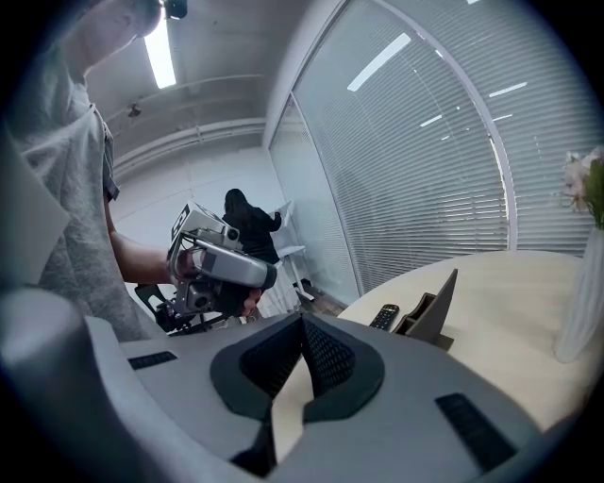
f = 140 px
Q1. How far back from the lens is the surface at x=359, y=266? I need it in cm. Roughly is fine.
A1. Approx. 119 centimeters

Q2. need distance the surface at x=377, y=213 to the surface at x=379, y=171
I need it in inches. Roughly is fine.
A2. Approx. 11 inches

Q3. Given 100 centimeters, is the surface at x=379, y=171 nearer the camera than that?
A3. Yes

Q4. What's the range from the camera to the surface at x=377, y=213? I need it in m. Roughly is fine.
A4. Approx. 0.87 meters

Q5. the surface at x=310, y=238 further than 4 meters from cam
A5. No

